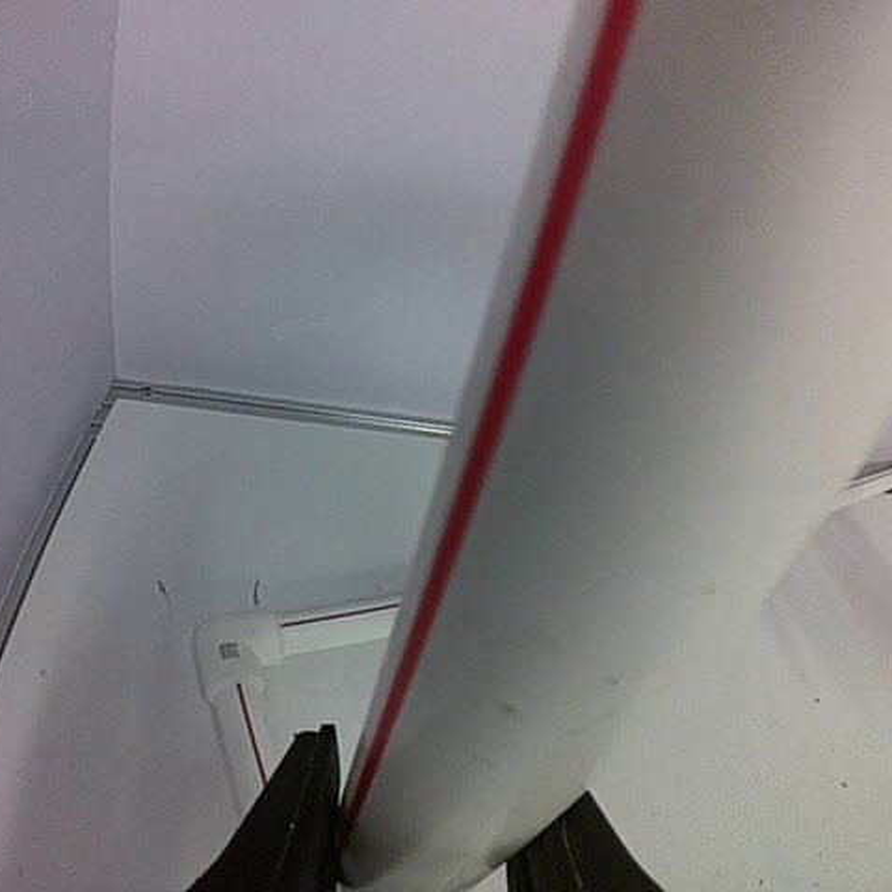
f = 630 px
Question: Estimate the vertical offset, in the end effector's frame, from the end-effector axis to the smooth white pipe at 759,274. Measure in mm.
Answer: 80 mm up.

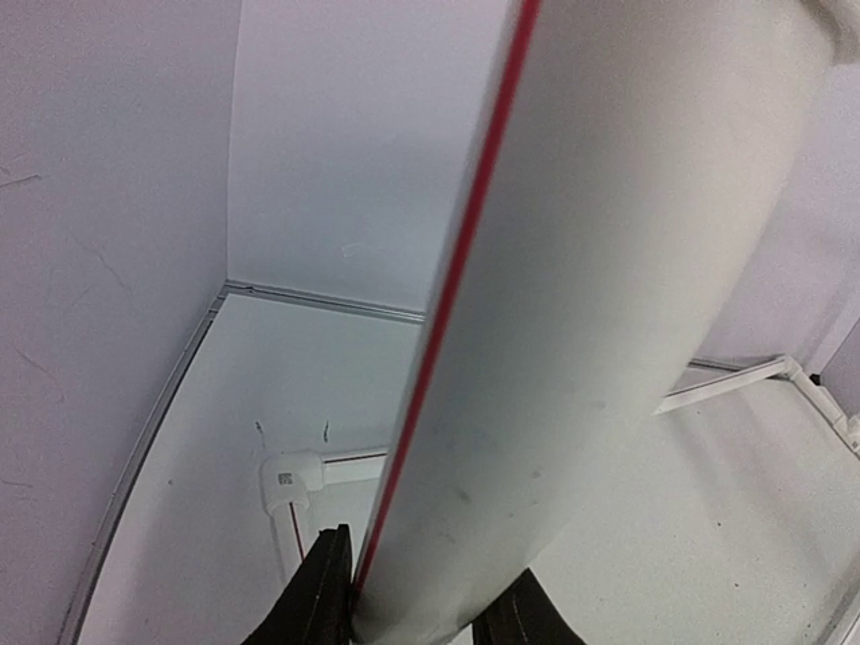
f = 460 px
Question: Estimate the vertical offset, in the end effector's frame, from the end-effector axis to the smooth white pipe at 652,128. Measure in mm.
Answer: 87 mm up.

